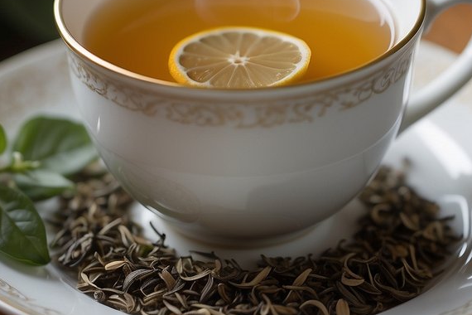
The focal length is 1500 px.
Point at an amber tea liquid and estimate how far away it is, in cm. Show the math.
Position in the image: (242, 2)
Edge pixels: (89, 21), (390, 17)
Size in pixels = sqrt((390 - 89)^2 + (21 - 17)^2) = 301 px
Real size ≈ 8.4 cm
Distance from the camera = focal length * real size / size in pixels = 1500 * 8.4 / 301 = 41.9 cm
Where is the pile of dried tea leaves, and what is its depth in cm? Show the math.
Position in the image: (264, 288)
Edge pixels: (62, 264), (451, 252)
Size in pixels = sqrt((451 - 62)^2 + (264 - 252)^2) = 389 px
Real size ≈ 9.5 cm
Distance from the camera = focal length * real size / size in pixels = 1500 * 9.5 / 389 = 36.6 cm
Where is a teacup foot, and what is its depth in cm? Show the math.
Position in the image: (255, 245)
Edge pixels: (149, 235), (355, 231)
Size in pixels = sqrt((355 - 149)^2 + (235 - 231)^2) = 206 px
Real size ≈ 5.3 cm
Distance from the camera = focal length * real size / size in pixels = 1500 * 5.3 / 206 = 38.6 cm
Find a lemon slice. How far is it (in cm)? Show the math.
Position in the image: (238, 59)
Edge pixels: (168, 60), (310, 56)
Size in pixels = sqrt((310 - 168)^2 + (60 - 56)^2) = 142 px
Real size ≈ 3.8 cm
Distance from the camera = focal length * real size / size in pixels = 1500 * 3.8 / 142 = 40.1 cm
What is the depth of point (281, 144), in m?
0.350
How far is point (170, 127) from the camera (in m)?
0.350
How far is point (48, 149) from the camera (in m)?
0.402
